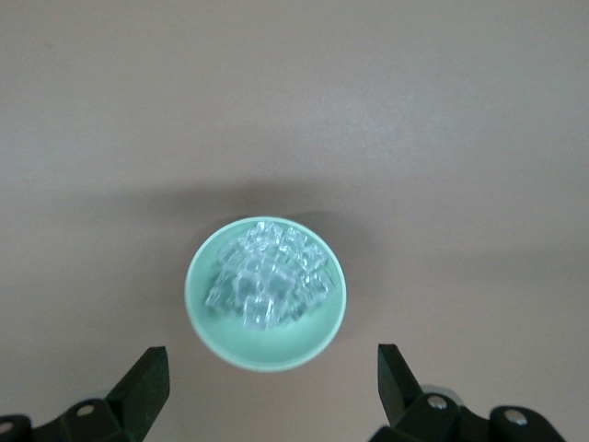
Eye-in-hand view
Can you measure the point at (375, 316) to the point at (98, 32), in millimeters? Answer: Approximately 366 millimeters.
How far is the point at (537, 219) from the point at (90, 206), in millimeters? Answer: Approximately 424 millimeters.
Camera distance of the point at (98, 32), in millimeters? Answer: Approximately 313 millimeters.
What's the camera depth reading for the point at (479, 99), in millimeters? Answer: Approximately 313 millimeters.
